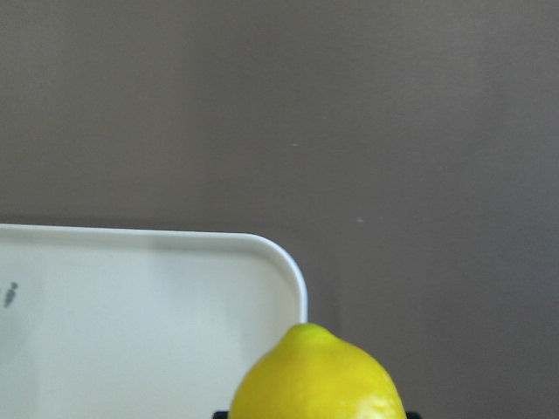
Relative to the camera, the yellow lemon at pixel 316,375 sits at a depth of 4.8 inches.
Measured in 3D, the distance from the yellow lemon at pixel 316,375 to point 16,387 is 8.9 inches.
The distance between the lens and point 295,281 is 8.8 inches.
Point 16,387 lies at roughly 9.9 inches from the camera.
